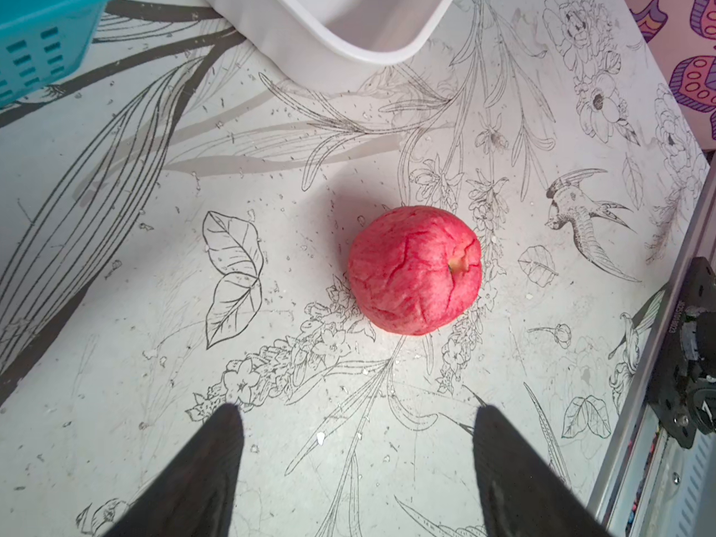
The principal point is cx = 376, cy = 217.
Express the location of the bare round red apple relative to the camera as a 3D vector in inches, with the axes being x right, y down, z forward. (1.1, 0.7, 7.2)
